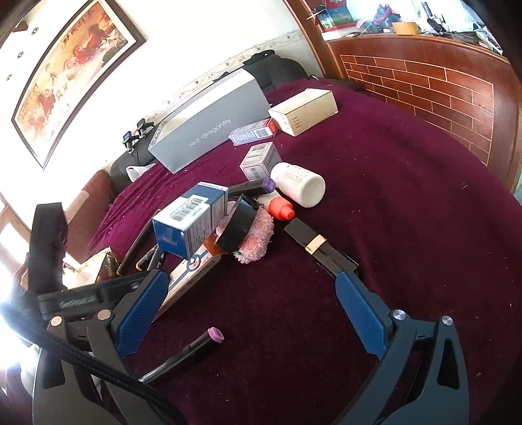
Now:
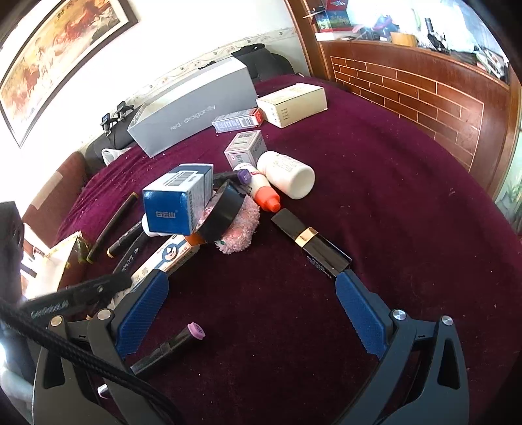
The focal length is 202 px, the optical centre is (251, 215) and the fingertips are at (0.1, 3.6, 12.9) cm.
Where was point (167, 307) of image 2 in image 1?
[191, 313]
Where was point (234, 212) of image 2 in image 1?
[249, 225]
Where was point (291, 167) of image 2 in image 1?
[300, 177]
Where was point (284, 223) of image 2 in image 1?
[296, 232]
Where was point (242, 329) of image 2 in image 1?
[257, 332]
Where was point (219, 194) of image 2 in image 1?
[234, 208]
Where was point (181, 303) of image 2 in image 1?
[203, 309]
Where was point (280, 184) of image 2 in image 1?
[291, 194]
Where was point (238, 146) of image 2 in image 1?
[252, 160]
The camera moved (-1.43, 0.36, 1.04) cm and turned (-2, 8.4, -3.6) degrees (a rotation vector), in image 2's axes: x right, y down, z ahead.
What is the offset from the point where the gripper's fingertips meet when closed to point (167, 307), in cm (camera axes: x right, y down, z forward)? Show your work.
Match in image 1: (191, 313)
Lens distortion: too large to triangulate
Depth by eye ≈ 15.8 cm
Right of the camera ≈ -7.6 cm
Down from the camera ≈ 8.4 cm
Offset = (right, down, depth) − fingertips = (-7.6, 8.4, 15.8) − (0.1, 3.6, 12.9) = (-7.7, 4.8, 2.9) cm
If I closed now, would that point be between the fingertips? no
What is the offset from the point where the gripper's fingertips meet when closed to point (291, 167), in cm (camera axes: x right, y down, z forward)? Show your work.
Match in image 1: (300, 177)
Lens distortion: small
With the camera's turn undone = (300, 177) rotated by (2, -8.4, 3.6) degrees = (272, 173)
Shift in x = 272 − 291 = -19 px
Pixels from centre = 272 − 251 = 21 px
Depth = (focal length × move right − pixels from centre × move ahead) / shift = (202 × (-1.43) − 21 × 1.04) / (-19) = (-288.86 − 21.84) / (-19) = -310.7 / (-19) = 16.4 cm
Right of the camera ≈ 3.4 cm
Down from the camera ≈ -4.0 cm
Offset = (right, down, depth) − fingertips = (3.4, -4.0, 16.4) − (0.1, 3.6, 12.9) = (3.3, -7.6, 3.5) cm
If I closed now, would that point be between the fingertips? no
